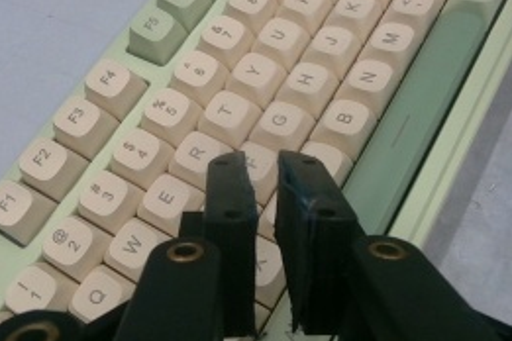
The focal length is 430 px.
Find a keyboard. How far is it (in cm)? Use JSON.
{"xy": [344, 71], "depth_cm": 15.4}
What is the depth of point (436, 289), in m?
0.067
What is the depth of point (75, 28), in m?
0.230
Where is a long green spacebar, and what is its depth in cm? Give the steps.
Location: (385, 171)
Edges: (390, 105), (437, 130)
Span in pixels = √((437 − 390)² + (130 − 105)²) = 53 px
True span ≈ 1.7 cm
Distance = focal length × true span ÷ span in pixels = 430 × 1.7 ÷ 53 = 13.8 cm
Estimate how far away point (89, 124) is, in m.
0.151
